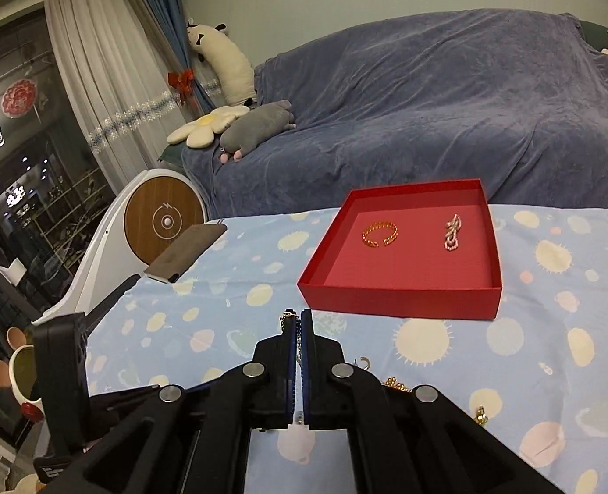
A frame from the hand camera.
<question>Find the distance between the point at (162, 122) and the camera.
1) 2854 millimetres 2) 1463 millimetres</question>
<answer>2</answer>
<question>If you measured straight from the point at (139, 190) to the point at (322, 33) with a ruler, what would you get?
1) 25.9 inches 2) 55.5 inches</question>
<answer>2</answer>
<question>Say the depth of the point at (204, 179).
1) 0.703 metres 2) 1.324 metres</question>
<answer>2</answer>
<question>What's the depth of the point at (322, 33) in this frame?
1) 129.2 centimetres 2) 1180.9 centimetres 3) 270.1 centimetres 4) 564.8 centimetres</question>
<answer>1</answer>
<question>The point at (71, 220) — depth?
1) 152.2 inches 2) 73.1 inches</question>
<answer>2</answer>
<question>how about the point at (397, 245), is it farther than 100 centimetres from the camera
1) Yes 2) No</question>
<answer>2</answer>
